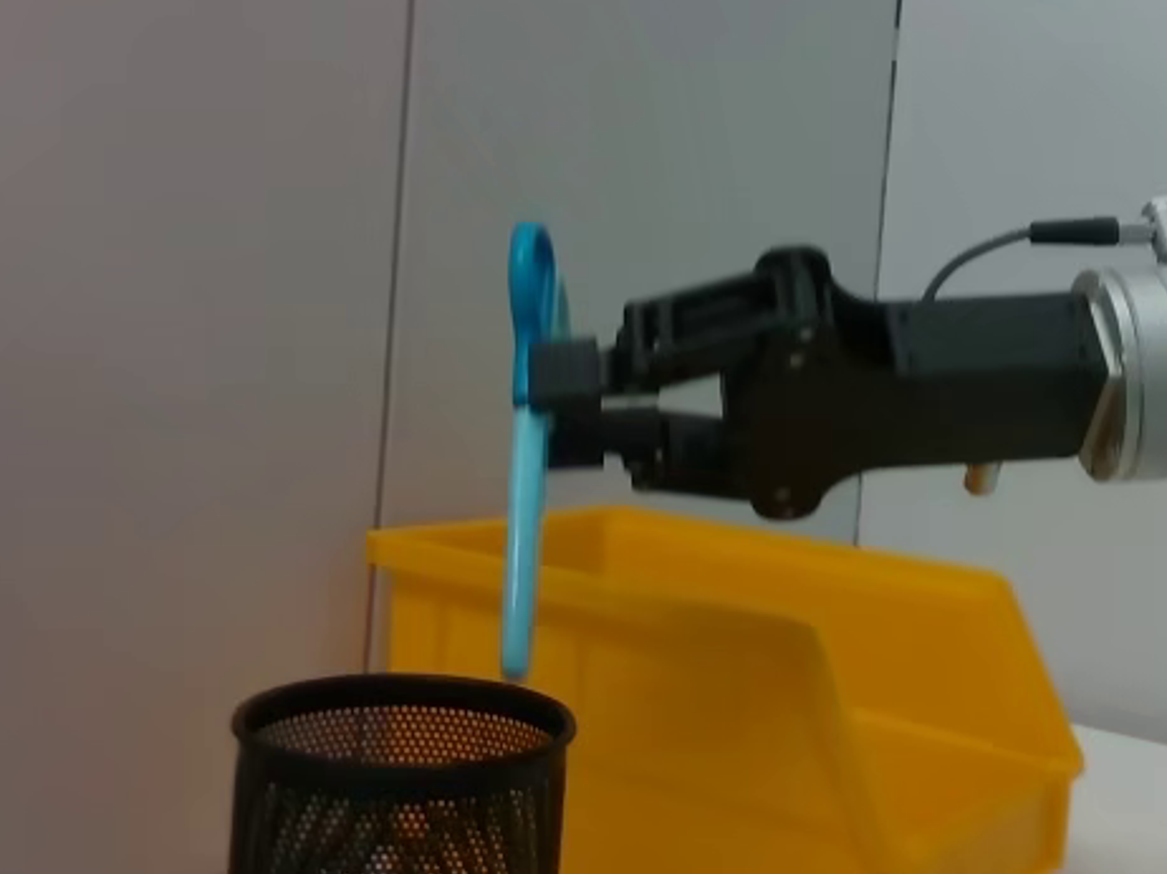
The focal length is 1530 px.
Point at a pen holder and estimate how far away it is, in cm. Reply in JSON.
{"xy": [400, 799], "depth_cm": 34.1}
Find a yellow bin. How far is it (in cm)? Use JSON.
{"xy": [827, 759], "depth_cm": 44.2}
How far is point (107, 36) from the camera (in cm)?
46.1
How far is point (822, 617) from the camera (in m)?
0.587
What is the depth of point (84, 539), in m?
0.468
